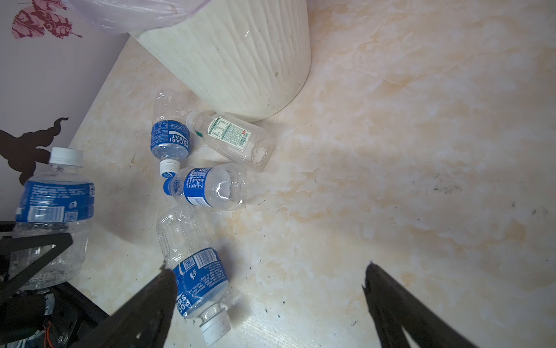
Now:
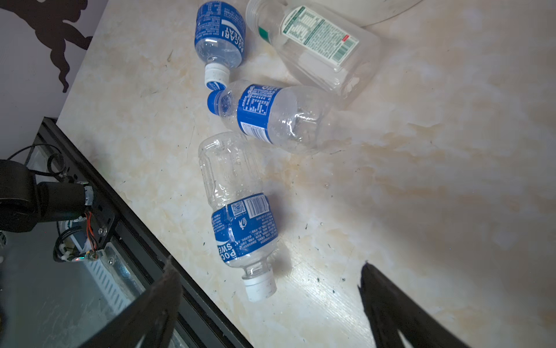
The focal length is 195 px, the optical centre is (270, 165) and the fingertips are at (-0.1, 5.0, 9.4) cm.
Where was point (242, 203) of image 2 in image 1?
[191, 258]
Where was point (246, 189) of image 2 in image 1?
[196, 247]
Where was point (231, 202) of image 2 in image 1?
[183, 260]
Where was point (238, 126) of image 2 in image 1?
[186, 200]
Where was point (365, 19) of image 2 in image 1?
[261, 116]
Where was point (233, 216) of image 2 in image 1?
[185, 270]
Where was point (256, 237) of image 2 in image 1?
[205, 282]
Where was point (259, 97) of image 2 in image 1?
[197, 177]
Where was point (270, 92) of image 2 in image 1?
[204, 172]
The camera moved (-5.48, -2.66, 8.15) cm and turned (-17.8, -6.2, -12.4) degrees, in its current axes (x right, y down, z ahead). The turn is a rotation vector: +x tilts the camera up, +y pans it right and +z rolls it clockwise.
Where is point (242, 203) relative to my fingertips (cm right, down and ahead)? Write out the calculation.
Match in image 1: (191, 258)
Lens distortion: small
Corrected for the turn = (191, 258) rotated by (17.8, 6.2, 12.4) degrees = (210, 175)
Parallax in x = 210 - 242 = -32 px
Pixels from centre = 210 - 270 = -60 px
Depth = (focal length * move right - pixels from centre * move ahead) / parallax = (195 * (-5.48) - (-60) * 8.15) / (-32) = (-1068.6 - (-489)) / (-32) = -579.6 / (-32) = 18.1 cm
Right of the camera ~ -2.6 cm
Down from the camera ~ 3.3 cm
Offset = (right, down, depth) - fingertips = (-2.6, 3.3, 18.1) - (-0.1, 5.0, 9.4) = (-2.5, -1.7, 8.7) cm
Between the fingers? no
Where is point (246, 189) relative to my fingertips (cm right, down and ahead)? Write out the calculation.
Match in image 1: (196, 247)
Lens distortion: small
Corrected for the turn = (196, 247) rotated by (17.8, 6.2, 12.4) degrees = (215, 167)
Parallax in x = 215 - 246 = -31 px
Pixels from centre = 215 - 270 = -55 px
Depth = (focal length * move right - pixels from centre * move ahead) / parallax = (195 * (-5.48) - (-55) * 8.15) / (-31) = (-1068.6 - (-448.25)) / (-31) = -620.35 / (-31) = 20.0 cm
Right of the camera ~ -2.5 cm
Down from the camera ~ 2.3 cm
Offset = (right, down, depth) - fingertips = (-2.5, 2.3, 20.0) - (-0.1, 5.0, 9.4) = (-2.4, -2.7, 10.6) cm
Between the fingers? no
